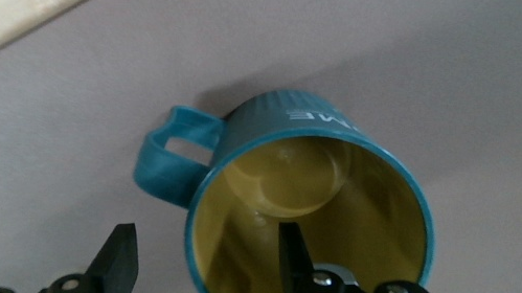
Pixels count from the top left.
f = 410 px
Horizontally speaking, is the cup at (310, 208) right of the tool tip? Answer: Yes
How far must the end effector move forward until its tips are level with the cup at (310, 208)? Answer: 2.1 in
